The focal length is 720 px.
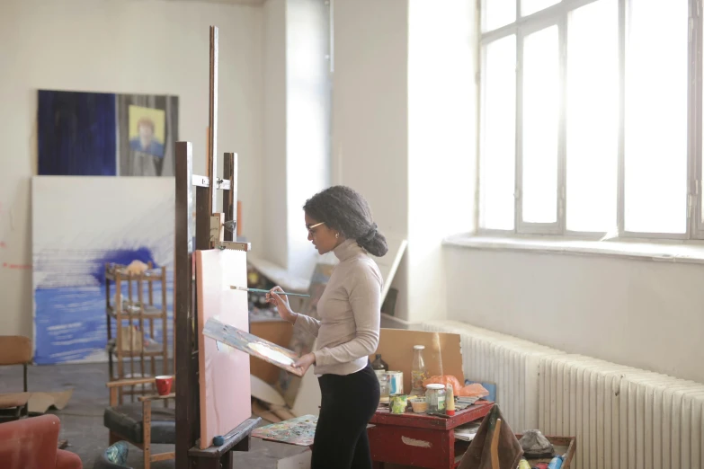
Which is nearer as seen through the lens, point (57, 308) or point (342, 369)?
point (342, 369)

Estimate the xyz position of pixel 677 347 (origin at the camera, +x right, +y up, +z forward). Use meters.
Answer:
(1.51, -0.52, 3.33)

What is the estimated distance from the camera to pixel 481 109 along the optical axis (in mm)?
5258

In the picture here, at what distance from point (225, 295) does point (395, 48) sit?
295 centimetres

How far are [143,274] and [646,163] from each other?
409 cm

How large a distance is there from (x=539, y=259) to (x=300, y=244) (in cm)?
358

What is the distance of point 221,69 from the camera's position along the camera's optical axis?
817 cm

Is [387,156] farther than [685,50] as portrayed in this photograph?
Yes

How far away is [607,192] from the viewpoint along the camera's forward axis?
4.10 metres

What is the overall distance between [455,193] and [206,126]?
377 centimetres

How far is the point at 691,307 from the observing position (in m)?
3.25

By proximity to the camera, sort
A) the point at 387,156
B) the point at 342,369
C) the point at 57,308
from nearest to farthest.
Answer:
the point at 342,369 < the point at 387,156 < the point at 57,308

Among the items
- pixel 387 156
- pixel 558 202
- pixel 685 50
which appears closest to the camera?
pixel 685 50

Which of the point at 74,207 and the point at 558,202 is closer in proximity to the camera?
the point at 558,202

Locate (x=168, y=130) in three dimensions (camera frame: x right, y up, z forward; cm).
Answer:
(-202, 114, 792)

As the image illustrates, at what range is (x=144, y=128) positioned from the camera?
309 inches

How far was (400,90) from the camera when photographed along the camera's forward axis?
5.24m

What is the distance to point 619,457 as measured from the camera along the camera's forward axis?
11.0 ft

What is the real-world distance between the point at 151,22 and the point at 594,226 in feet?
18.7

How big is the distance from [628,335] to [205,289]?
7.03ft

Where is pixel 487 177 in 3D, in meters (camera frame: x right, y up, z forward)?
(0.99, 0.42, 5.25)

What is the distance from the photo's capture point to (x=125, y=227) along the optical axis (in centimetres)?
778

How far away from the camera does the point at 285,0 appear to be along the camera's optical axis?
292 inches
